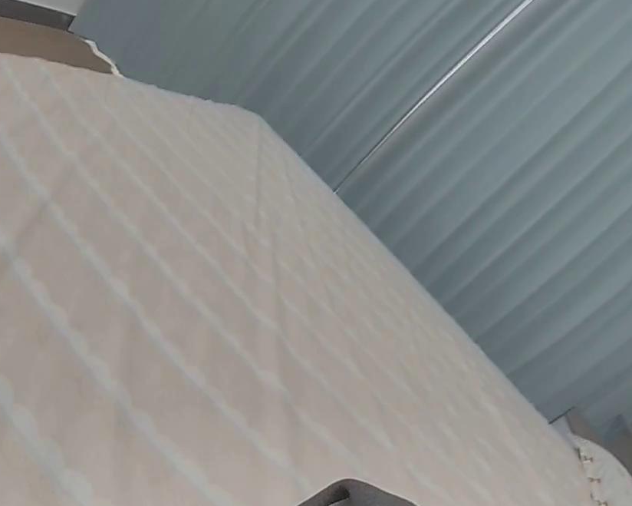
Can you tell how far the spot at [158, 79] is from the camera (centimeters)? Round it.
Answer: About 169 centimeters from the camera.
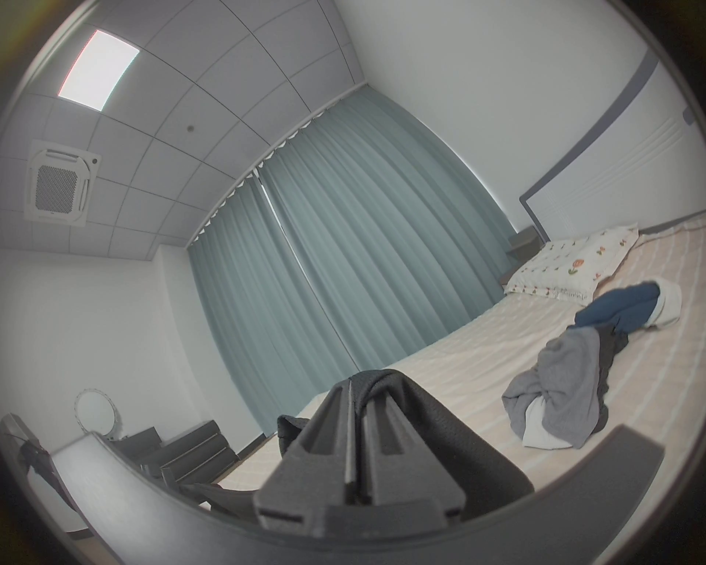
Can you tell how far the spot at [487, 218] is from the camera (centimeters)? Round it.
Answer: About 127 centimeters from the camera.
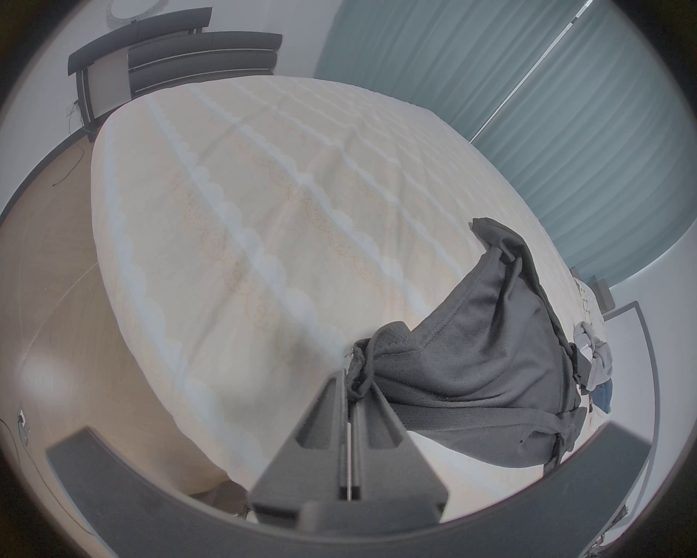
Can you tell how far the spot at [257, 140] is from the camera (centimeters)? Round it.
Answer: About 16 centimeters from the camera.
